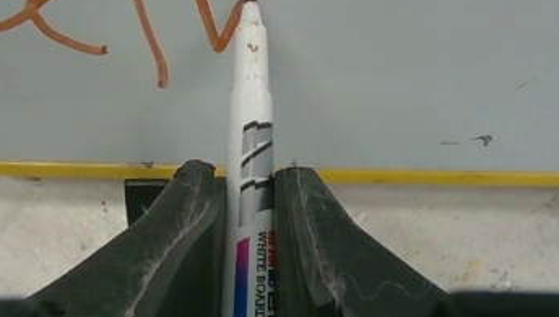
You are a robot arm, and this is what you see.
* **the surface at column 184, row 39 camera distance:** 7.4 inches.
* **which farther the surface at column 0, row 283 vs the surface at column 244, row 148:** The surface at column 0, row 283.
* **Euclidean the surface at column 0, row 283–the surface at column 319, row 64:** 5.0 inches.
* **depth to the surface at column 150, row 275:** 3.4 inches.
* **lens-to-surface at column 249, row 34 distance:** 6.5 inches.
